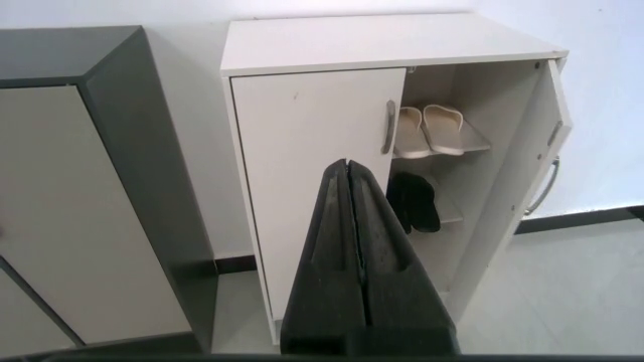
**Question:** Is it more than 2 metres from the camera to the spot at pixel [198, 225]? Return a boolean.
**Answer:** False

**Question:** Is it more than 0.21 metres from the camera to the spot at pixel [293, 62]? Return a boolean.
**Answer:** True

**Question:** Is it more than 0.2 metres from the camera to the cabinet at [391, 45]? Return a boolean.
**Answer:** True

**Question:** Is it more than 2 metres from the camera to the spot at pixel [468, 252]? Return a boolean.
**Answer:** False

